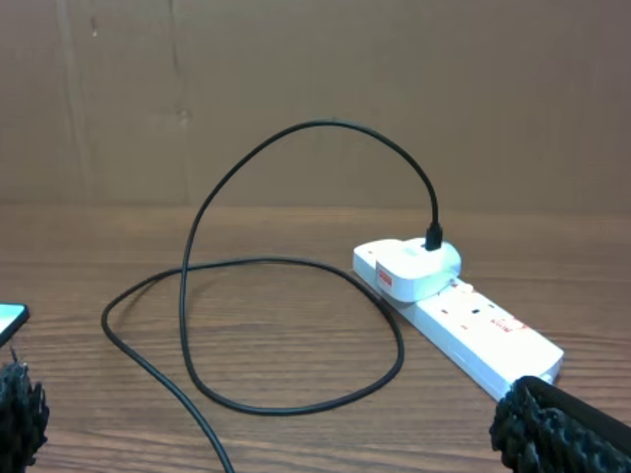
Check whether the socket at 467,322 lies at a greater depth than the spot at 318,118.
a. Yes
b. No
b. No
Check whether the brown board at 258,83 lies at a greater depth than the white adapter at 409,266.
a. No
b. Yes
b. Yes
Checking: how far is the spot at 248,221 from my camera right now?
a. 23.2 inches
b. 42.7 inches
a. 23.2 inches
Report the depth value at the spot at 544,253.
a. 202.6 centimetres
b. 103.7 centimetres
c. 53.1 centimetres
c. 53.1 centimetres
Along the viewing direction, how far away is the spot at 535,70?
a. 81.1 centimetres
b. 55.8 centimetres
b. 55.8 centimetres
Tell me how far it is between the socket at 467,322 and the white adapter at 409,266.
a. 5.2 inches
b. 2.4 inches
b. 2.4 inches
